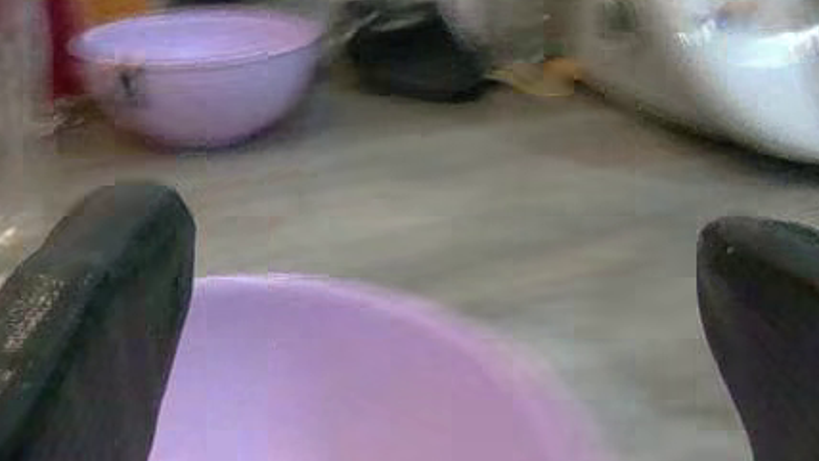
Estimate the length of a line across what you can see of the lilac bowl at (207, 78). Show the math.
True span ≈ 12.9 cm
Opposite edges: (85, 78), (310, 78)
Apparent span = 310 - 85 = 225 px
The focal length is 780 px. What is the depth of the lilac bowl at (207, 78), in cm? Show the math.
Depth = focal length × true span / apparent span = 780 × 12.9 / 225 = 44.7 cm
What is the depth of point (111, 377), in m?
0.07
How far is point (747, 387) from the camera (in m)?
0.09
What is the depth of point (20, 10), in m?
0.26
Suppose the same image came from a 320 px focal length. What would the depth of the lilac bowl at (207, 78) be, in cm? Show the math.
Depth = focal length × true span / apparent span = 320 × 12.9 / 225 = 18.3 cm
